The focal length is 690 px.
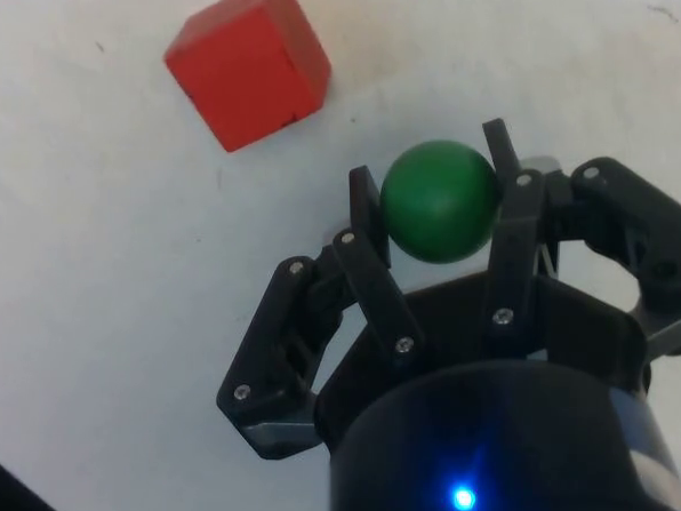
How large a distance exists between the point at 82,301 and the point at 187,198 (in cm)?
11.1

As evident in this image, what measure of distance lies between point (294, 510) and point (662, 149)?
1.291 feet

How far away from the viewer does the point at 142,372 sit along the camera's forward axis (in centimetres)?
47.6

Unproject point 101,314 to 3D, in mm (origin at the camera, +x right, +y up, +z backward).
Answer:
(-152, -38, -446)

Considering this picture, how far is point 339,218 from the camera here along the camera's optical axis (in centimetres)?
38.8

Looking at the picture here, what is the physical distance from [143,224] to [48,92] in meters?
0.085

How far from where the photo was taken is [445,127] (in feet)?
1.145

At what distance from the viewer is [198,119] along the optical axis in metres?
0.357

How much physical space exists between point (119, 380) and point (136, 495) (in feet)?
0.455

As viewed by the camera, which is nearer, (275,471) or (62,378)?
(62,378)

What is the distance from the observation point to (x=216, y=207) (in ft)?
1.277

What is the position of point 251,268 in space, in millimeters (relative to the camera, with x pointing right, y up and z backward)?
(-53, -8, -414)

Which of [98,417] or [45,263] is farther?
[98,417]

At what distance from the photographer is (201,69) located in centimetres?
28.7

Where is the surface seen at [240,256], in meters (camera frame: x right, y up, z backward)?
(-0.059, -0.001, -0.409)

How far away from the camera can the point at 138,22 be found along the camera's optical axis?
0.329m

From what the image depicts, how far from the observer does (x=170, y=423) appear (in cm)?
50.9

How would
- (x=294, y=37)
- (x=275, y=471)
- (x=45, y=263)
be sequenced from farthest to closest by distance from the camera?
(x=275, y=471), (x=45, y=263), (x=294, y=37)

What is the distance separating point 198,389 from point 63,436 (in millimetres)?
125

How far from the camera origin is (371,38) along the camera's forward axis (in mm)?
325

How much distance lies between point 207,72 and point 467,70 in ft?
0.404

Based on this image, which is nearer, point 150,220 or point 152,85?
point 152,85

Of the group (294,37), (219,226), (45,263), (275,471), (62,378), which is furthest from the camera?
(275,471)
